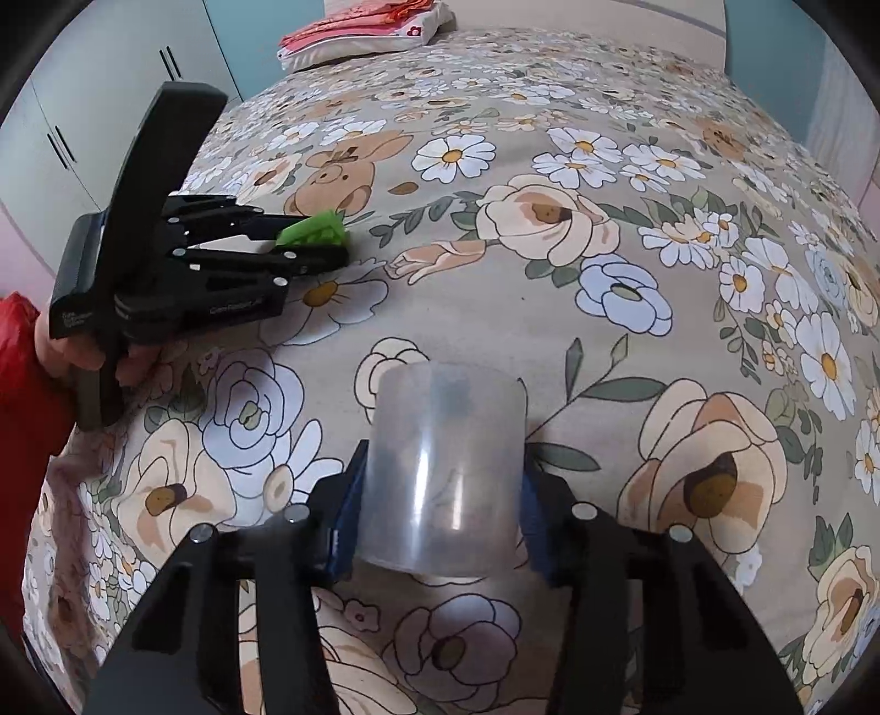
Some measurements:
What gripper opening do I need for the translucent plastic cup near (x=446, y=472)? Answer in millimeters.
45 millimeters
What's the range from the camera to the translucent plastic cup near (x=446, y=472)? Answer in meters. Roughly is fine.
0.08 meters
